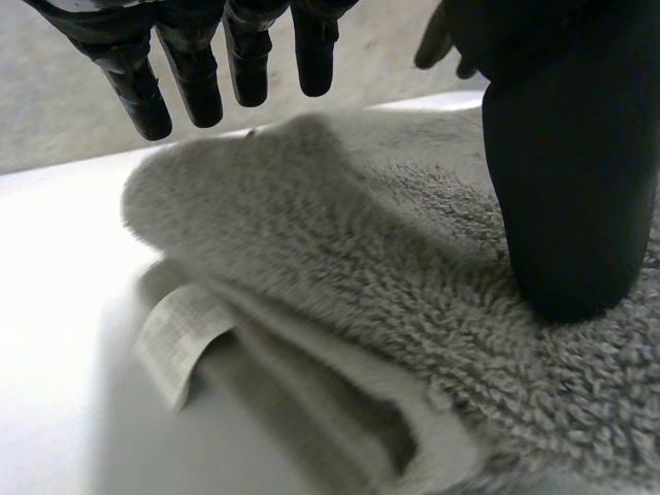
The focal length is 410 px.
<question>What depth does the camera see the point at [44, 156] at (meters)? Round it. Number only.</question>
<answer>0.55</answer>
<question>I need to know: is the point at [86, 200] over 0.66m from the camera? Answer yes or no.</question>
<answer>No.</answer>
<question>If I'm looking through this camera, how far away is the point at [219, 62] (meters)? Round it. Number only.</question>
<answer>0.62</answer>
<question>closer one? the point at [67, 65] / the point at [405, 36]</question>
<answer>point at [67, 65]</answer>
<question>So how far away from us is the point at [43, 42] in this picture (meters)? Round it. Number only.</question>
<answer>0.51</answer>
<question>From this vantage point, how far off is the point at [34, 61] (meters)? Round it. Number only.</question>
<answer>0.51</answer>
